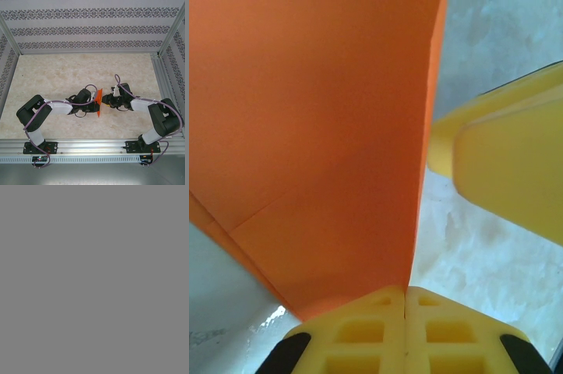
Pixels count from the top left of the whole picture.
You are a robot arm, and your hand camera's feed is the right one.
Input: Gripper needs to go left or right to reach the orange sheet at column 315, row 140?
(A) right
(B) left
Output: B
Input: By how much should the gripper move forward to bring its tips level with the orange sheet at column 315, row 140?
(A) 0.3 centimeters
(B) 3.2 centimeters
(C) 0.7 centimeters
(D) 1.5 centimeters
Output: B
Input: In the gripper's own coordinates, how far up or down is the orange sheet at column 315, row 140 from its approach axis?
(A) down 4.1 centimeters
(B) up 4.1 centimeters
Output: B
